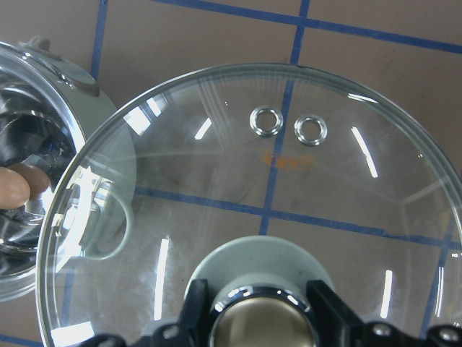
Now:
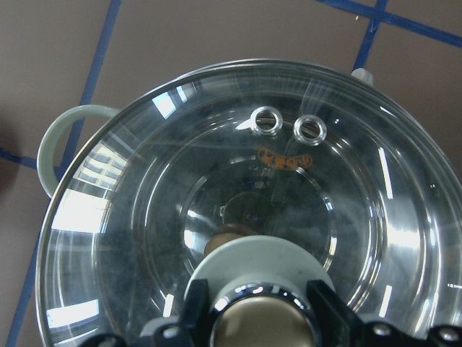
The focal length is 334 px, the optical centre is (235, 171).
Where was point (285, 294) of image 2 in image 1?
moved
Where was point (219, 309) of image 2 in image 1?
moved
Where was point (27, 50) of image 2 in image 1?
out of view
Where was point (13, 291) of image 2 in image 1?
out of view
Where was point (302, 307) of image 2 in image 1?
moved
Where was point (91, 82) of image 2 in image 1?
out of view
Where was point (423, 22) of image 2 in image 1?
out of view
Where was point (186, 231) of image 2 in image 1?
out of view
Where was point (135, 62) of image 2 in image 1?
out of view
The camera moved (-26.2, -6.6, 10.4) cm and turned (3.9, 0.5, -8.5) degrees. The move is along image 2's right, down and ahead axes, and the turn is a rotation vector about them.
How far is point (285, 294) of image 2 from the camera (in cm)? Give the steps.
Same point in image 1: it moved, so can't triangulate
Depth ≈ 12.7 cm
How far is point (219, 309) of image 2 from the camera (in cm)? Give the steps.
Same point in image 1: it moved, so can't triangulate
Depth ≈ 12.7 cm
